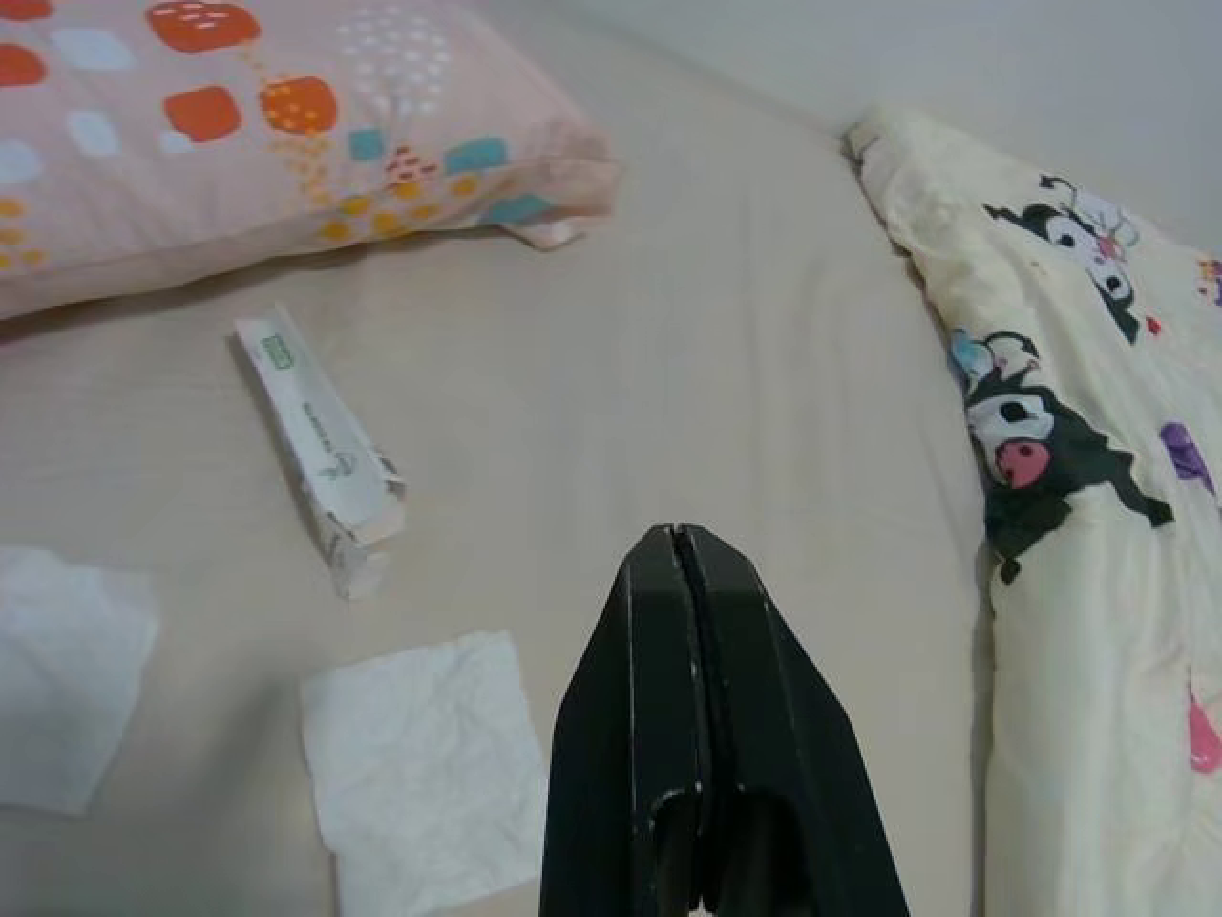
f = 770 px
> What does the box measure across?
around 3.7 cm
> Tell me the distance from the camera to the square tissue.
around 32.2 cm
